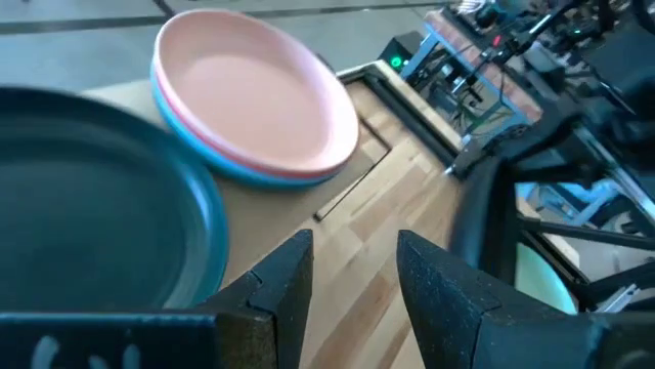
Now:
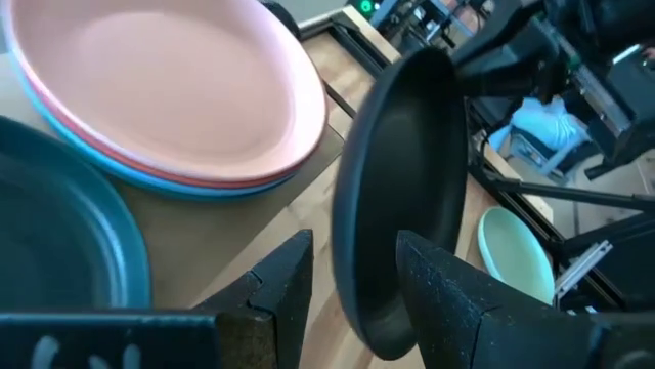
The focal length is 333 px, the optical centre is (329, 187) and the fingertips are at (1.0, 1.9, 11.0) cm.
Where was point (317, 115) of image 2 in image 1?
[352, 131]
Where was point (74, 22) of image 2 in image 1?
[189, 53]
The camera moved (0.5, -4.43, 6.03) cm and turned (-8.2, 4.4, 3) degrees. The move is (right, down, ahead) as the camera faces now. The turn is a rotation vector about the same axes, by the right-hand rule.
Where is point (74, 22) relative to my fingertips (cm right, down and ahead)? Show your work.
Match in image 1: (189, 53)
Lens distortion: small
With the camera's turn undone = (189, 53) rotated by (8.2, -4.4, -3) degrees = (137, -4)
Shift in x = 137 - 74 = 63 px
Pixels from centre = 137 - 329 = -192 px
Depth = (focal length × move right - pixels from centre × move ahead) / shift = (333 × 0.5 - (-192) × 6.03) / 63 = (166.5 - (-1157.76)) / 63 = 1324.26 / 63 = 21.0 cm
Right of the camera ≈ -16.3 cm
Down from the camera ≈ -10.5 cm
Offset = (right, down, depth) - fingertips = (-16.3, -10.5, 21.0) - (1.0, 1.9, 11.0) = (-17.3, -12.4, 10.0) cm
Between the fingers? no
